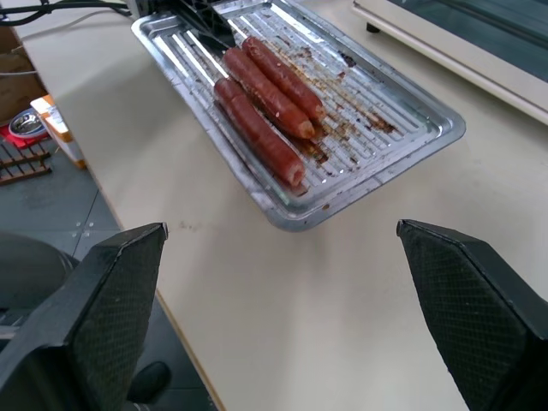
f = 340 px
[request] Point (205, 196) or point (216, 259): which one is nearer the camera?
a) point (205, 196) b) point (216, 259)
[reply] b
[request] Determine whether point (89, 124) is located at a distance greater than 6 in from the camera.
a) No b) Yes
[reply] b
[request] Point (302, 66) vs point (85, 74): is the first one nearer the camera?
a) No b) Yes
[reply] b
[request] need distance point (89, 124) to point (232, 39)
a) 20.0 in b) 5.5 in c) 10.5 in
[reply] b
